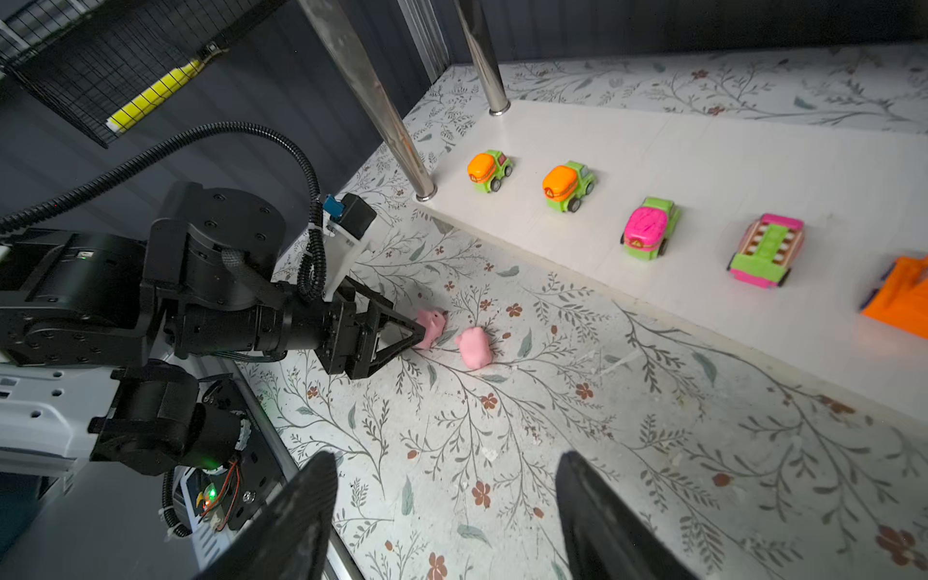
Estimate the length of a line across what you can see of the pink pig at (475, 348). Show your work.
True size ≈ 3.9 cm
Edge pixels: (467, 329), (483, 366)
Size in the image = √((483 − 467)² + (366 − 329)²) = 40 px
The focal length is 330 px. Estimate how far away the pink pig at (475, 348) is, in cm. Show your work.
Depth = focal length × true size / size in the image = 330 × 3.9 / 40 = 32.2 cm
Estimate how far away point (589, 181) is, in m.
0.309
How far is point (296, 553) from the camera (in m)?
0.072
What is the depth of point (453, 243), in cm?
45.1
